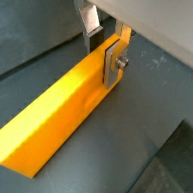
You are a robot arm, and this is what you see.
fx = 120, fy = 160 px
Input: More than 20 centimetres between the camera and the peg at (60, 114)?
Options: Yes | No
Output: No
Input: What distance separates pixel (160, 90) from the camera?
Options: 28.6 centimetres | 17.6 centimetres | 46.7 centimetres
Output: 17.6 centimetres
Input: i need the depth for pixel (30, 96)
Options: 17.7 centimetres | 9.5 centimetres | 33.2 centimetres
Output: 17.7 centimetres
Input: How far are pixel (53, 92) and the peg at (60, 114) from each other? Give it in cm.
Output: 1.6 centimetres
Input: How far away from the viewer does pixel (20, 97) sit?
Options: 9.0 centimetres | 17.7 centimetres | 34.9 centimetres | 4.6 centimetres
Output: 17.7 centimetres
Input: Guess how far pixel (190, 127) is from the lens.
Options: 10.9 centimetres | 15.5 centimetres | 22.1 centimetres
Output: 10.9 centimetres
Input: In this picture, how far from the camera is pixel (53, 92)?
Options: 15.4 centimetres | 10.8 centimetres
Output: 10.8 centimetres
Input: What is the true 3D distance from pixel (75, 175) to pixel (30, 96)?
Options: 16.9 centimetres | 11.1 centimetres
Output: 11.1 centimetres
